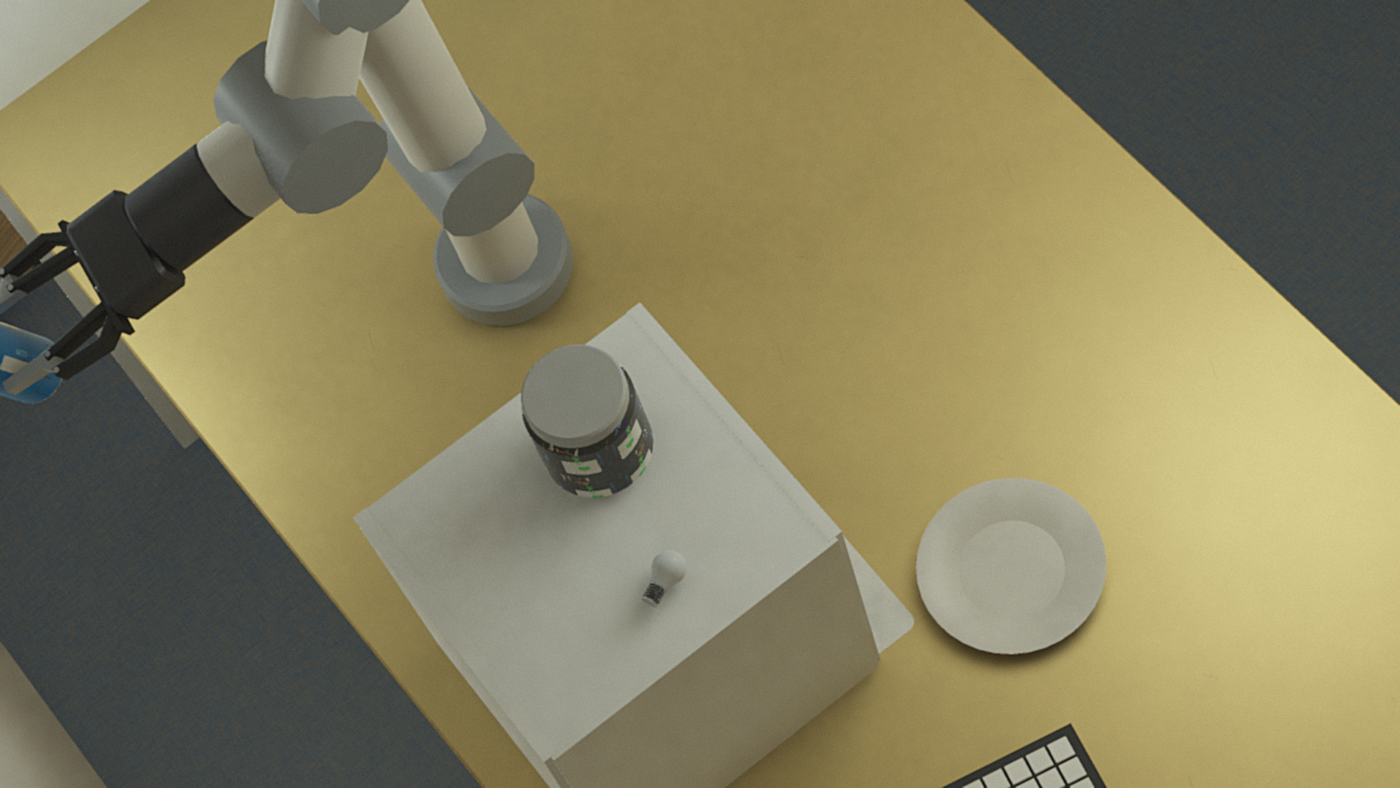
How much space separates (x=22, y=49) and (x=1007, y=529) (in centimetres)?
102.6

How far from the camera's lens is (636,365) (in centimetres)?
223.3

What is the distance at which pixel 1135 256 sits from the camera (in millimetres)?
2506

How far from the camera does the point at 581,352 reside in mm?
2130

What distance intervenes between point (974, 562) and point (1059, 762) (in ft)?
0.616

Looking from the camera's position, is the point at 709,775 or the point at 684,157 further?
the point at 684,157

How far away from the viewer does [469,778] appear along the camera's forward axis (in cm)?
313.7

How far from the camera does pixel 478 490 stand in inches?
86.96

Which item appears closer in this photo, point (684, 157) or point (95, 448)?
point (684, 157)

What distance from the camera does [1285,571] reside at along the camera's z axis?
2.363 meters

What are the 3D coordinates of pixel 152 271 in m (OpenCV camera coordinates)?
(-0.406, -0.091, 2.182)

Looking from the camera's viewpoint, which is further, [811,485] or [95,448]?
[95,448]

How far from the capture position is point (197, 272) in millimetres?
2650

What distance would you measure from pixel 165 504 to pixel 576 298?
0.934m

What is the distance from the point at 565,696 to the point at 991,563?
0.441m

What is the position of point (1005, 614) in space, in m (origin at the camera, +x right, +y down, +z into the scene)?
(0.247, 0.178, 2.381)

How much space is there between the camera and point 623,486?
2179mm

